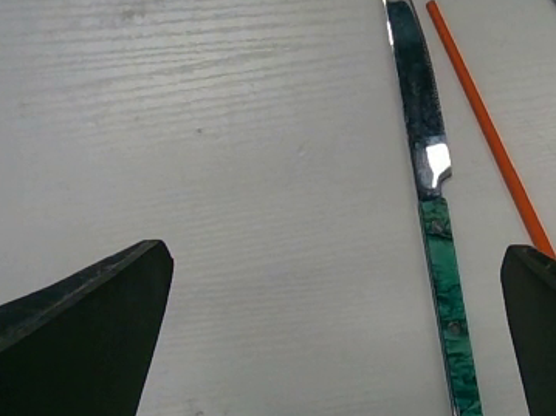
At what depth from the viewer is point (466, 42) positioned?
0.27m

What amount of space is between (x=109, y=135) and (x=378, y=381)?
161 mm

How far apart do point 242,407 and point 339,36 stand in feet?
0.56

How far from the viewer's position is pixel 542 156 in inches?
10.47

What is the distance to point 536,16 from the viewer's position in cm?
26.6

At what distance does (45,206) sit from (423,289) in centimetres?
17.0

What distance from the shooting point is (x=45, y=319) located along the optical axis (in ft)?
0.33

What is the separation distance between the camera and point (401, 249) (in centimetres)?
26.9

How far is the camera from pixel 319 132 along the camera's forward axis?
0.27 metres

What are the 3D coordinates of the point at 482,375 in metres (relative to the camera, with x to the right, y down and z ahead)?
(0.093, 0.076, 0.268)

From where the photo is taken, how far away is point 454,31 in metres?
0.27

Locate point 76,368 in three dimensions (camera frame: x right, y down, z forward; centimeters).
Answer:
(-3.4, 2.7, 10.8)

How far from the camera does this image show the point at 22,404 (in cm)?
9.3

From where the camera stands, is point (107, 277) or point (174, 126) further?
point (174, 126)

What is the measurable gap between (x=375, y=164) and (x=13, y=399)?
202 mm

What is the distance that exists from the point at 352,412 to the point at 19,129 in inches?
7.54

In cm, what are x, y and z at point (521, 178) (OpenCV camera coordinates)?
(11.2, -1.3, 26.7)

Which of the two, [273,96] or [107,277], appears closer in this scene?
[107,277]

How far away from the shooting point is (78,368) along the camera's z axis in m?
0.11

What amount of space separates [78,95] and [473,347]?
0.21 metres

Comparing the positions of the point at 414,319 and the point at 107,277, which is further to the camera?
the point at 414,319
